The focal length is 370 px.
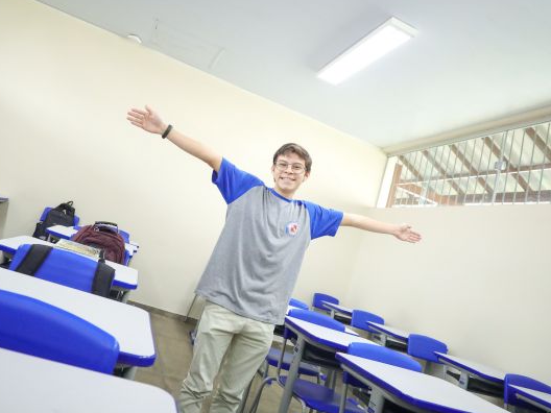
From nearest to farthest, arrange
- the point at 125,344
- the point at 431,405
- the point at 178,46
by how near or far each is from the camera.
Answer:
the point at 125,344
the point at 431,405
the point at 178,46

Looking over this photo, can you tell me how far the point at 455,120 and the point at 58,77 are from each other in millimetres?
5221

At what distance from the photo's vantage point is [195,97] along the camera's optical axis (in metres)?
5.13

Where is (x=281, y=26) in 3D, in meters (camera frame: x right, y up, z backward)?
(0.05, 1.90, -3.80)

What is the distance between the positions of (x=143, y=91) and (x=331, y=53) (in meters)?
2.57

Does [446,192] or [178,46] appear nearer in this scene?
[178,46]

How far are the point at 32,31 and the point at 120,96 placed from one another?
1363 millimetres

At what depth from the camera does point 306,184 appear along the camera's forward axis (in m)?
5.81

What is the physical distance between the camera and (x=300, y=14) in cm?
355

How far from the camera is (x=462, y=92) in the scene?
431 cm

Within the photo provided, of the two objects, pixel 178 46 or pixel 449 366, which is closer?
pixel 449 366

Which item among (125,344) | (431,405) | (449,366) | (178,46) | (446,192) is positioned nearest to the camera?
(125,344)

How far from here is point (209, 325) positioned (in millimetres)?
1670

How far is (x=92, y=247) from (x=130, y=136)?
2.90 m

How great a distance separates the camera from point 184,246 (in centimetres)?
504

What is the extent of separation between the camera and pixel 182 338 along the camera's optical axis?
13.4 feet

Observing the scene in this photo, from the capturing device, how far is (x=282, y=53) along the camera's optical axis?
427 centimetres

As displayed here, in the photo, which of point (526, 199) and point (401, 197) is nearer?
point (526, 199)

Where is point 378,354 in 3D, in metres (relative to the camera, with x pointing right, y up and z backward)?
(0.56, -0.83, -2.24)

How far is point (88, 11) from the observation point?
14.2 feet

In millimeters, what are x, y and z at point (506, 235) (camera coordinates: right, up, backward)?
(2423, -287, -4270)

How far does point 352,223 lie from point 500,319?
275cm

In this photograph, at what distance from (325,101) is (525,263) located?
2940 millimetres
